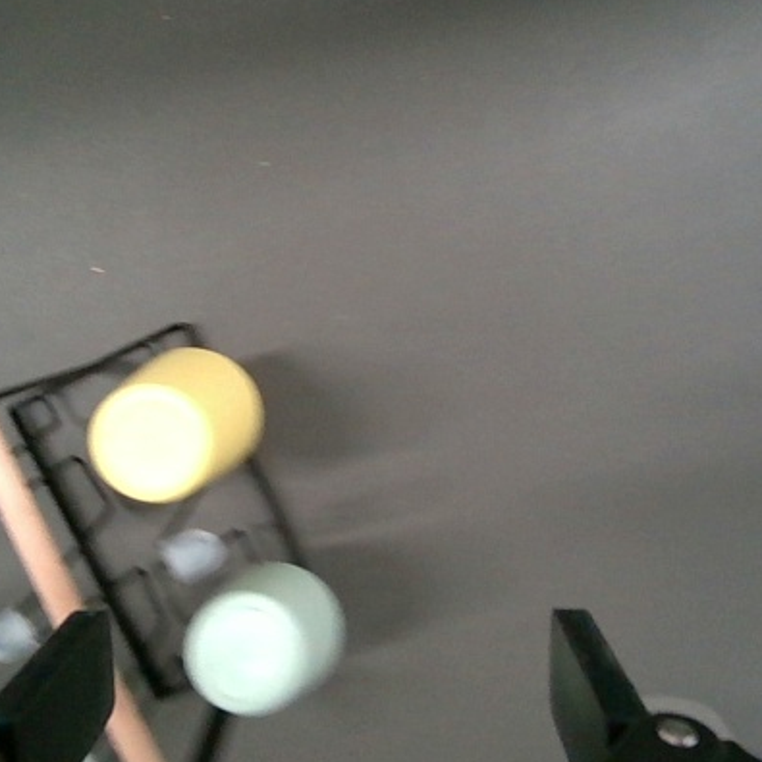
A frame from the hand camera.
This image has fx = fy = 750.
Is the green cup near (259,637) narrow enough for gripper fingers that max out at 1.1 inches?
no
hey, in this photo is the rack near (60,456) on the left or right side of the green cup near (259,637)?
left
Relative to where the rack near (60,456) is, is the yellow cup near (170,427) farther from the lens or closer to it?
closer
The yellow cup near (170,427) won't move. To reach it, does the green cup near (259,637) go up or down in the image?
up
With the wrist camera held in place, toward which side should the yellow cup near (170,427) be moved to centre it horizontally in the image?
right
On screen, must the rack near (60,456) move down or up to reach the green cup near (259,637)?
down
